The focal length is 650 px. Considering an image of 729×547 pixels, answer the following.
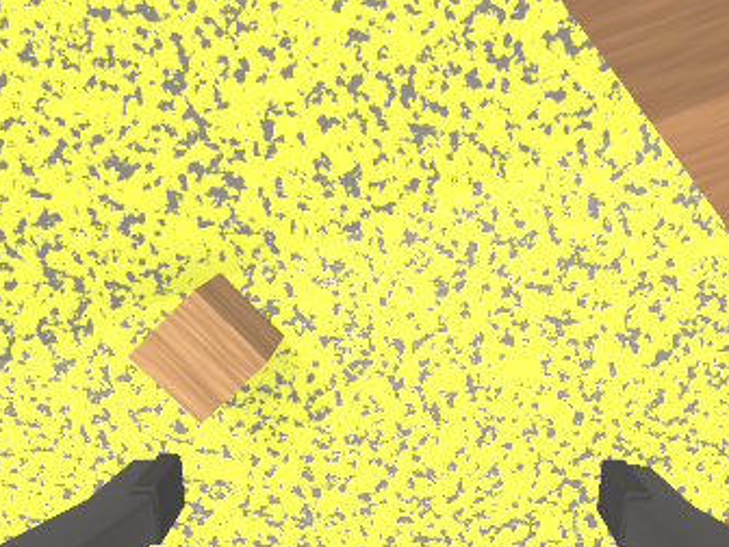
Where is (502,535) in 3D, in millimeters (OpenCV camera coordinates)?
(66, 125, 289)

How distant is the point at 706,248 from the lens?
26.2 cm

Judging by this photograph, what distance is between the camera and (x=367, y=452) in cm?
28.6

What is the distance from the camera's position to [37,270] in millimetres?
280

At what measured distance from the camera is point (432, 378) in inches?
10.95

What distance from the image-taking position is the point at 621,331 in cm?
27.0

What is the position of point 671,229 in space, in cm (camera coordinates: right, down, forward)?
(12.6, -1.7, 26.2)

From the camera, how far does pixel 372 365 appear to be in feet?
0.914

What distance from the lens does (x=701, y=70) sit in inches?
9.94

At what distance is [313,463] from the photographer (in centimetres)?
28.8

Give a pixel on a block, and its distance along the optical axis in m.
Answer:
(207,348), 0.242 m
